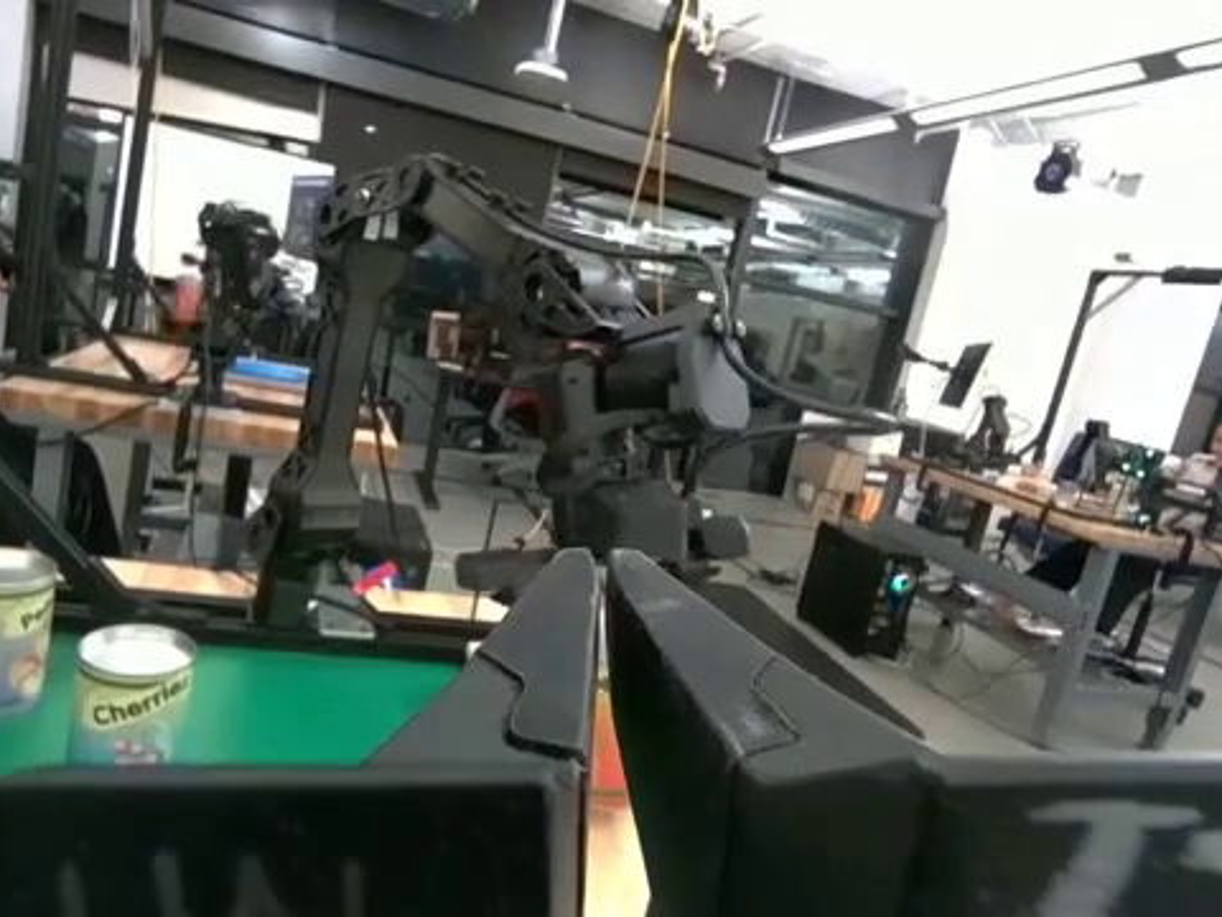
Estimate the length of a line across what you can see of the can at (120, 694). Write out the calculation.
True size ≈ 5.9 cm
Endpoints: (80, 690), (186, 701)
Size in the image = √((186 - 80)² + (701 - 690)²) = 107 px
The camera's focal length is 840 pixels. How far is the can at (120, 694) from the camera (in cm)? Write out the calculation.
Depth = focal length × true size / size in the image = 840 × 5.9 / 107 = 46.3 cm
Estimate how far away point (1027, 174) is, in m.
4.61
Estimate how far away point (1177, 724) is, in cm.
297.7
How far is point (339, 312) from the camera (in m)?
0.70
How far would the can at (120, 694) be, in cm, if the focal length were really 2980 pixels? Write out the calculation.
Depth = focal length × true size / size in the image = 2980 × 5.9 / 107 = 164.3 cm
